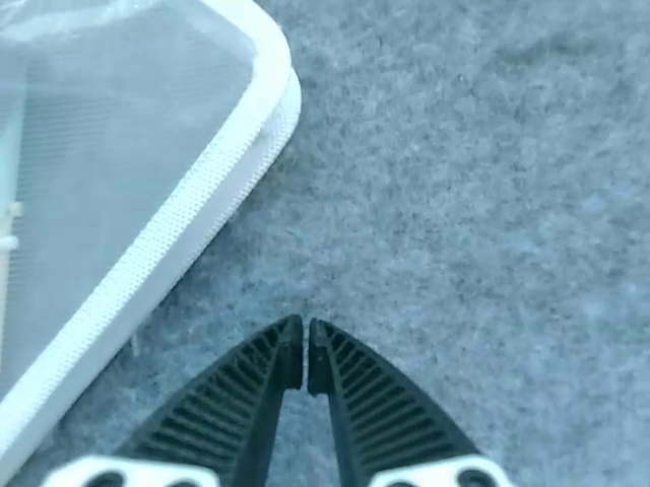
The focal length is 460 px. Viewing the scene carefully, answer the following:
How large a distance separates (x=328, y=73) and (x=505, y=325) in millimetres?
100

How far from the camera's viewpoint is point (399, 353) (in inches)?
5.45

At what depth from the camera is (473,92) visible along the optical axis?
0.489 ft

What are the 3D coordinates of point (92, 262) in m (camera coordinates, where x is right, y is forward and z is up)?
(-0.079, 0.148, -0.006)

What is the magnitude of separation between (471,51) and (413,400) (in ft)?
0.378

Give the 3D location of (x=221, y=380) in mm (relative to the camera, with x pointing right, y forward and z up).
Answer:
(-25, 101, -30)

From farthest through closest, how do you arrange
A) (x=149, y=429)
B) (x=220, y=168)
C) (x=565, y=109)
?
(x=565, y=109)
(x=220, y=168)
(x=149, y=429)

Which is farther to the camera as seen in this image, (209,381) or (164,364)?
(164,364)

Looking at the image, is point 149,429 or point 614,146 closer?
point 149,429

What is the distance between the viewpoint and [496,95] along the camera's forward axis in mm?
148

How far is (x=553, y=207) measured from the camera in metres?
0.140

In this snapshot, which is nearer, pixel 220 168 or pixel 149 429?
pixel 149 429

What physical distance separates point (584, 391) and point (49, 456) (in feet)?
0.536

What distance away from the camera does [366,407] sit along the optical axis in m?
0.093

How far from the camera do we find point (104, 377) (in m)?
0.149

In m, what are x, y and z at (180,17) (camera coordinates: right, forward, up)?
(-0.055, 0.163, 0.080)

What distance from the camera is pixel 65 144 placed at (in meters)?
0.155

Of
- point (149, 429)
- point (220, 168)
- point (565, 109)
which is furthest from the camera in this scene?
point (565, 109)

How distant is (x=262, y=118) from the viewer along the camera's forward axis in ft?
0.407

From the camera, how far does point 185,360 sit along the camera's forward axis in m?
0.146

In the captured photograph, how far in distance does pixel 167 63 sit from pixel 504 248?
0.411 feet

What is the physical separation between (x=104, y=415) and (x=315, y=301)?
0.252 ft
